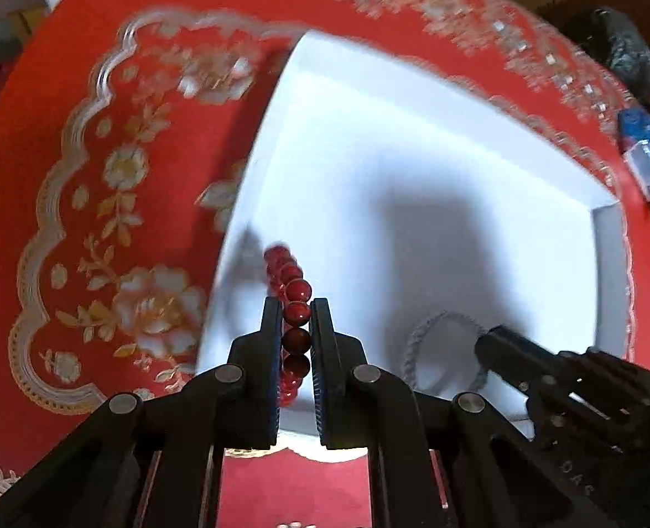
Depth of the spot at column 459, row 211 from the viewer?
21.4cm

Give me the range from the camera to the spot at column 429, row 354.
18.7cm

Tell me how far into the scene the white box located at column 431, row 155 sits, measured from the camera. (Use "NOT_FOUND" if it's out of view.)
21.6cm

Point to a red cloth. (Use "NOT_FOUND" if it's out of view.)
column 88, row 177

